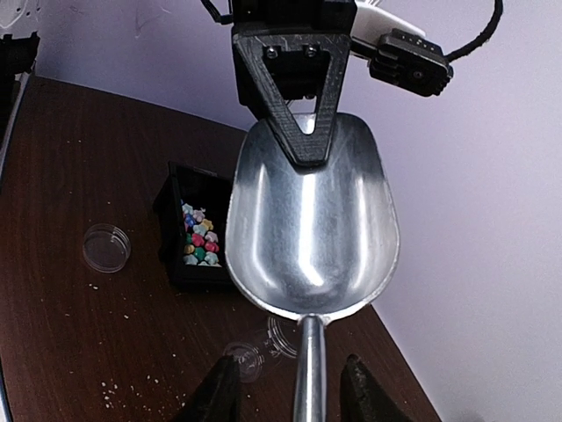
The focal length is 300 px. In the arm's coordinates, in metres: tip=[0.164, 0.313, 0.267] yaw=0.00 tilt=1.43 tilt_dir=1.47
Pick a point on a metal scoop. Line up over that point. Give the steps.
Metal scoop: pixel (311, 250)
Spot straight below the gripper: (290, 368)
Offset right in the image ≈ -0.001 m
Offset up in the image ≈ 0.048 m
Image right, in the arm's axes = (cos(yaw), sin(yaw)) = (cos(0.00), sin(0.00)) = (1.000, 0.000)
Image up, in the arm's axes = (-sin(yaw), cos(yaw)) = (0.000, 1.000)
Move = offset right · image right + offset up · image up = -0.001 · (1.000, 0.000) + 0.048 · (0.000, 1.000) = (-0.001, 0.048) m
Target = tip + move = (0.164, 0.313) + (-0.001, 0.048) = (0.163, 0.361) m
Distance to move = √((-0.001)² + 0.048²) = 0.048 m
Lined up before the move (within 0.02 m)? 0.048 ≥ 0.02, so no
